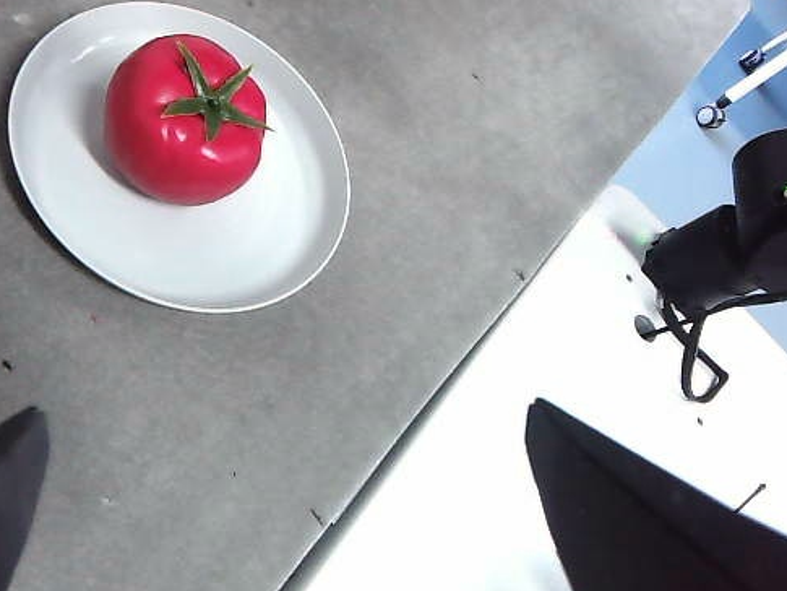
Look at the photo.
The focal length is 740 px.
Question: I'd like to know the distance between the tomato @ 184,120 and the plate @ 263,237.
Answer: 86mm.

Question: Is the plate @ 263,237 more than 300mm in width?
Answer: Nope.

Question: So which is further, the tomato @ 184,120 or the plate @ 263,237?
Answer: The plate.

